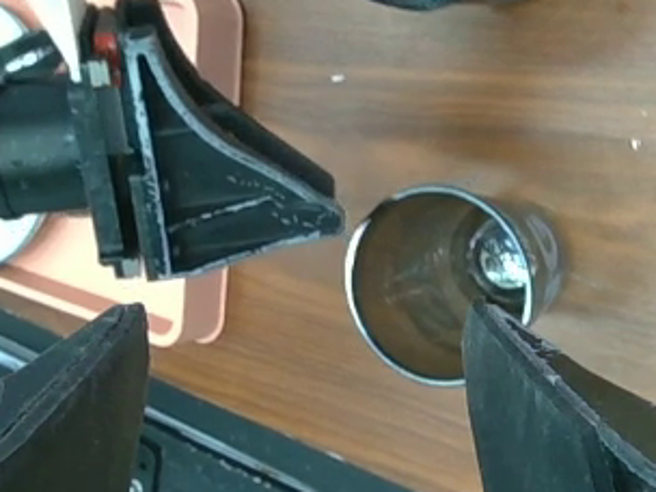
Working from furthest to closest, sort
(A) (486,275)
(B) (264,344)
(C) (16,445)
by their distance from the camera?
(B) (264,344) → (A) (486,275) → (C) (16,445)

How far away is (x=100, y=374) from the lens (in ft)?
0.377

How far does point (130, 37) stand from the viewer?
11.81 inches

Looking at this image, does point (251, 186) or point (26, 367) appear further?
point (251, 186)

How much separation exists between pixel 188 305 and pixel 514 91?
9.50 inches

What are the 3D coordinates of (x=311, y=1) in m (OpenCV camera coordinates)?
(-0.010, -0.146, 0.502)

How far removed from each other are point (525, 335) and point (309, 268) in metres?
0.403

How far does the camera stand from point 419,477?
0.499m

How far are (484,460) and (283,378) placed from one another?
1.380 ft

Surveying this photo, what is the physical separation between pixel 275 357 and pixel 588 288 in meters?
0.207

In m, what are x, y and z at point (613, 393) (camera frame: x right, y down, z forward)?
(0.034, 0.017, 0.102)

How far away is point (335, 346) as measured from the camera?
1.710ft

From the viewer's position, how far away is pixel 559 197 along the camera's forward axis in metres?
0.435

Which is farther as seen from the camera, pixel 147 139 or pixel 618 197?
pixel 618 197

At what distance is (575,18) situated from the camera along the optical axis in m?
0.420

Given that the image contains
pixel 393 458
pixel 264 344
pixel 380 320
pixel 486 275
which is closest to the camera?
pixel 380 320

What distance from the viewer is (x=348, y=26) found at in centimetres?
49.1

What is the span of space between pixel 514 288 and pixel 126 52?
237 millimetres

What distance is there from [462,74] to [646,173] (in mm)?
109

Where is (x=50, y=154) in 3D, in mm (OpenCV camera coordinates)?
(-105, -35, 317)

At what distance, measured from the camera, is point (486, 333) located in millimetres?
132

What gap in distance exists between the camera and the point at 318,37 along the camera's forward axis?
50.3 centimetres
